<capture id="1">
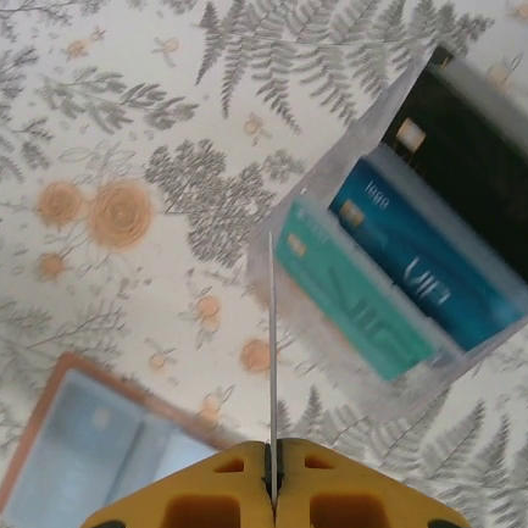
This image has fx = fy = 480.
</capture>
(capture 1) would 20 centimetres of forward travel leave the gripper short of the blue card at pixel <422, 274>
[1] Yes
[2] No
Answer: 2
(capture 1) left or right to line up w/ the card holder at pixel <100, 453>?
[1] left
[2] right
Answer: 1
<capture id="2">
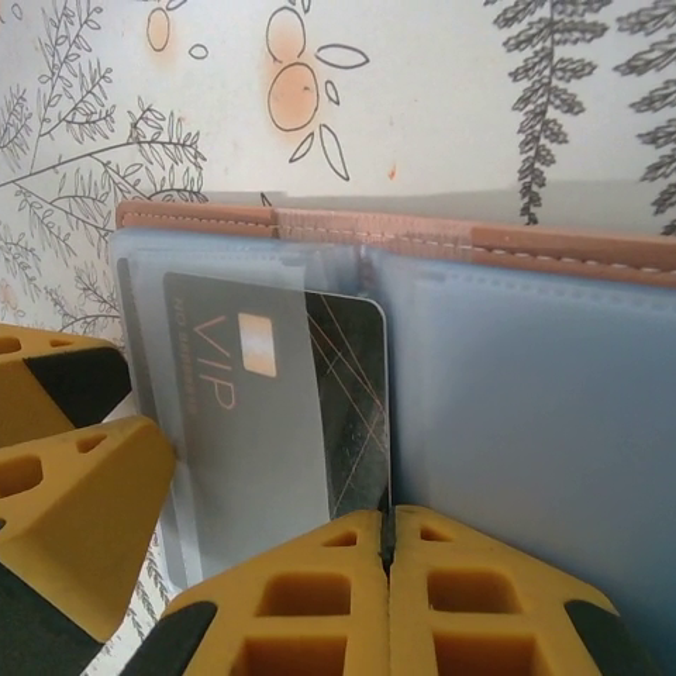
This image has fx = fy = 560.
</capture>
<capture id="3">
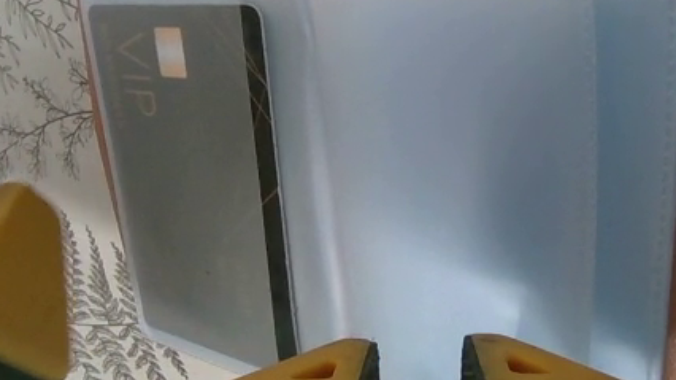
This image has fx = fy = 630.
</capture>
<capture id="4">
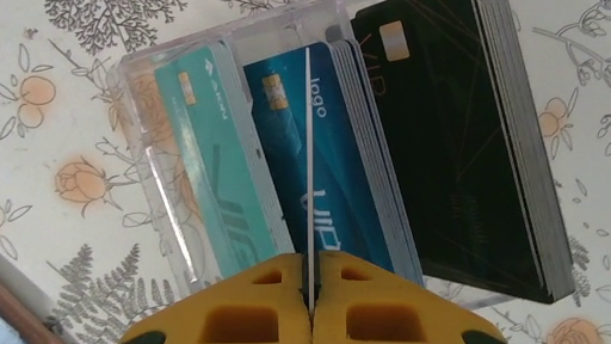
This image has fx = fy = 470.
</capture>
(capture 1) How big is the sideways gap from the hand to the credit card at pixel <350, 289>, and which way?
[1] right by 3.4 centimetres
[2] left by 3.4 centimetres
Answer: 1
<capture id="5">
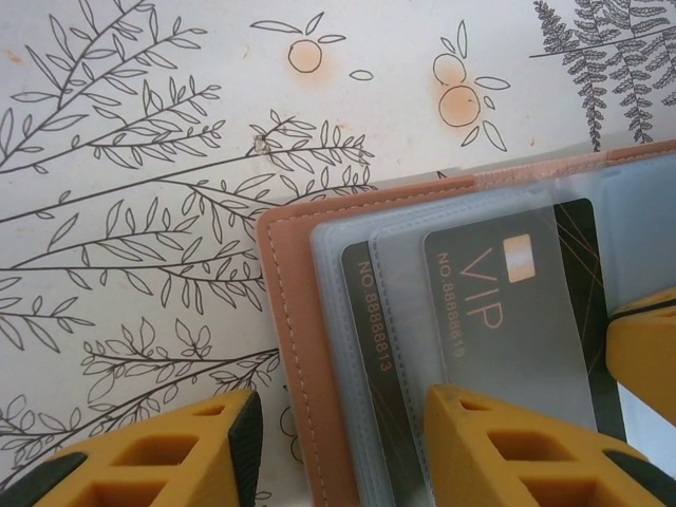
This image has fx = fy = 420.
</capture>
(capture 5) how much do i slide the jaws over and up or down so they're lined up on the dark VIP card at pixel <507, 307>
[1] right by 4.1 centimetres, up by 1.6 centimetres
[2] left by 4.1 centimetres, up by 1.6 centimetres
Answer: 1
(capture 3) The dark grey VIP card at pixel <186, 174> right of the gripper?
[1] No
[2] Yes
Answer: 1
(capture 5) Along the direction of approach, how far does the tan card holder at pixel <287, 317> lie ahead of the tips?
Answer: 1.2 centimetres
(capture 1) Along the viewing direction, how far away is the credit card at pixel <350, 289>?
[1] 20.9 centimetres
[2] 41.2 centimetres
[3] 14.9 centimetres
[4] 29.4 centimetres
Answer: 1
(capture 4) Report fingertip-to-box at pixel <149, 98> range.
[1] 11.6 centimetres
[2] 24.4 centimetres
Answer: 1
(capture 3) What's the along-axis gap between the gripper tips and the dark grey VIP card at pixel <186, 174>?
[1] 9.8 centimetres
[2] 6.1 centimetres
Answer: 2
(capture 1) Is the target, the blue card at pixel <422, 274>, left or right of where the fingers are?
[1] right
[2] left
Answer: 1
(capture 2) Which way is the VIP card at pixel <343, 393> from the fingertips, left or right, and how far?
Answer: left by 0.8 centimetres
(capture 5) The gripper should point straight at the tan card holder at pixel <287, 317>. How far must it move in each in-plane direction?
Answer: left by 1.3 centimetres, up by 1.7 centimetres
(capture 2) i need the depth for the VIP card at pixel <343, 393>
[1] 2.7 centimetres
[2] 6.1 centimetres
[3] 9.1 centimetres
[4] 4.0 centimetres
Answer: 3
